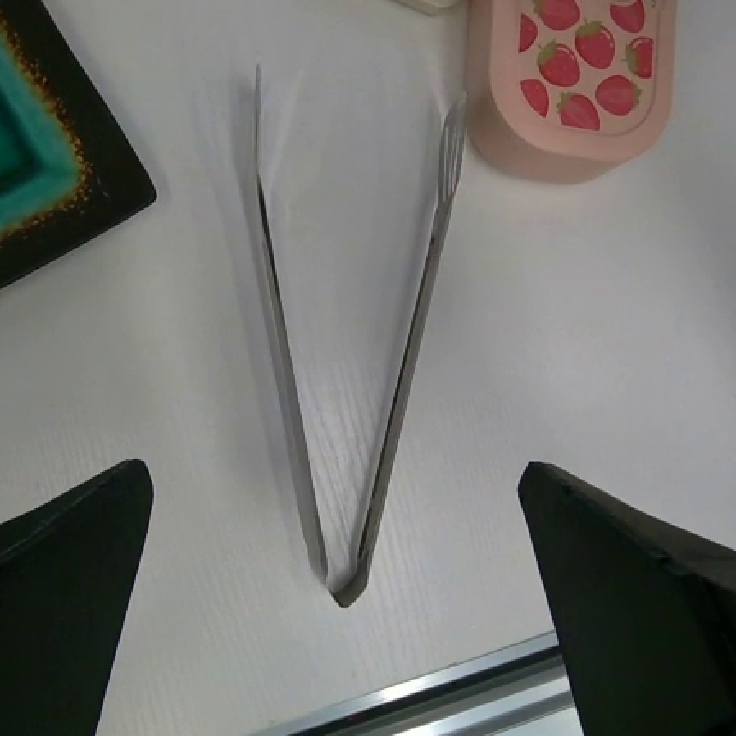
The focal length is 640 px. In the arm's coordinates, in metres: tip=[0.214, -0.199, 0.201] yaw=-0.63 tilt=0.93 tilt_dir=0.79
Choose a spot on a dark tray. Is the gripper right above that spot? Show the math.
Dark tray: at (69, 148)
Going straight down, the gripper lands at: (271, 451)
Error right in the picture ≈ -0.101 m
Error up in the picture ≈ 0.147 m
Picture right, in the arm's axes = (cos(yaw), sin(yaw)) = (cos(-0.63), sin(-0.63)) = (0.808, -0.589)
Picture up, in the arm's axes = (-sin(yaw), cos(yaw)) = (0.589, 0.808)
Move = error right × picture right + error up × picture up = -0.101 × (0.808, -0.589) + 0.147 × (0.589, 0.808) = (0.005, 0.178) m
Goal = tip + move = (0.214, -0.199) + (0.005, 0.178) = (0.219, -0.021) m
Length of the move = √(0.005² + 0.178²) = 0.178 m
Lined up (within 0.02 m)? 0.178 ≥ 0.02, so no
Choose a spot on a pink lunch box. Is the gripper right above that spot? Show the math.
Pink lunch box: at (571, 84)
Going straight down, the gripper lands at: (271, 451)
Error right in the picture ≈ 0.145 m
Error up in the picture ≈ 0.188 m
Picture right, in the arm's axes = (cos(yaw), sin(yaw)) = (cos(-0.63), sin(-0.63)) = (0.808, -0.589)
Picture up, in the arm's axes = (-sin(yaw), cos(yaw)) = (0.589, 0.808)
Move = error right × picture right + error up × picture up = 0.145 × (0.808, -0.589) + 0.188 × (0.589, 0.808) = (0.228, 0.066) m
Goal = tip + move = (0.214, -0.199) + (0.228, 0.066) = (0.442, -0.133) m
Length of the move = √(0.228² + 0.066²) = 0.237 m
Lined up (within 0.02 m)? 0.237 ≥ 0.02, so no
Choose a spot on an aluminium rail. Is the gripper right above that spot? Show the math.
Aluminium rail: at (477, 707)
Going straight down, the gripper lands at: (271, 451)
Error right in the picture ≈ 0.118 m
Error up in the picture ≈ -0.143 m
Picture right, in the arm's axes = (cos(yaw), sin(yaw)) = (cos(-0.63), sin(-0.63)) = (0.808, -0.589)
Picture up, in the arm's axes = (-sin(yaw), cos(yaw)) = (0.589, 0.808)
Move = error right × picture right + error up × picture up = 0.118 × (0.808, -0.589) + (-0.143) × (0.589, 0.808) = (0.011, -0.185) m
Goal = tip + move = (0.214, -0.199) + (0.011, -0.185) = (0.225, -0.384) m
Length of the move = √(0.011² + (-0.185)²) = 0.185 m
Lined up (within 0.02 m)? 0.185 ≥ 0.02, so no
